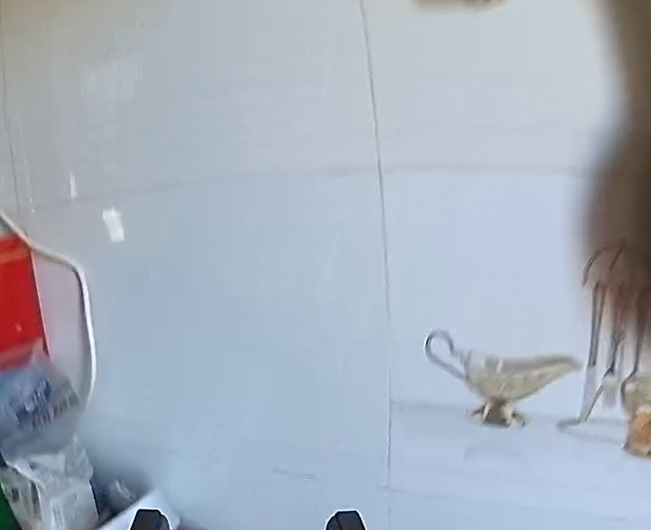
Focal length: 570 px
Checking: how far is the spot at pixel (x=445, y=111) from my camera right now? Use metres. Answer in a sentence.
The spot at pixel (x=445, y=111) has a depth from the camera of 0.435 metres.
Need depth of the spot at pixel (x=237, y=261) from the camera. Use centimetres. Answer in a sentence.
Looking through the camera, the spot at pixel (x=237, y=261) is about 52.4 centimetres away.
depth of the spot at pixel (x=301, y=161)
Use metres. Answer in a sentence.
The distance from the camera to the spot at pixel (x=301, y=161) is 0.485 metres.
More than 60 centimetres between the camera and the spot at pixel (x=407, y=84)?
no
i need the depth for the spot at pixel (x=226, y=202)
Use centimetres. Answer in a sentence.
The spot at pixel (x=226, y=202) appears at a camera distance of 51.7 centimetres.
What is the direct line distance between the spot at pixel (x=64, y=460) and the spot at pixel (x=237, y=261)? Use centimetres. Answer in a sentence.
The direct distance between the spot at pixel (x=64, y=460) and the spot at pixel (x=237, y=261) works out to 27.1 centimetres.
